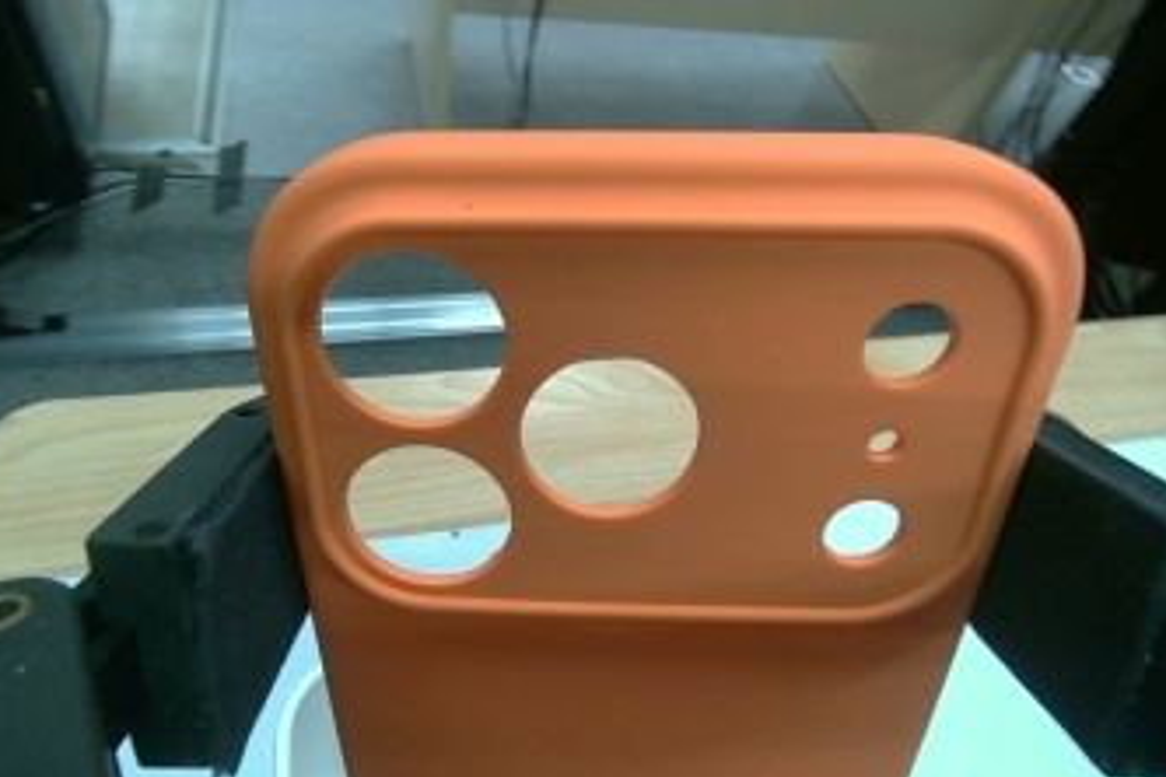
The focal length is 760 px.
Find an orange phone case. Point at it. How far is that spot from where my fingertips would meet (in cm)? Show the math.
Where the fingertips would meet: at (610, 433), depth ≈ 11.2 cm
Orange phone case: at (677, 579), depth ≈ 8.3 cm
Forward = object depth − fingertip depth = 8.3 − 11.2 = -2.9 cm
Right of the fingertips ≈ 0.5 cm
Down from the fingertips ≈ 1.5 cm
Straight-line distance = √(forward² + right² + down²) = √((-2.9)² + 0.5² + 1.5²) = 3.3 cm
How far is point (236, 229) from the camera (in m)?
1.422
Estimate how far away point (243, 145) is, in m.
1.580
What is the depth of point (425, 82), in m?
1.544
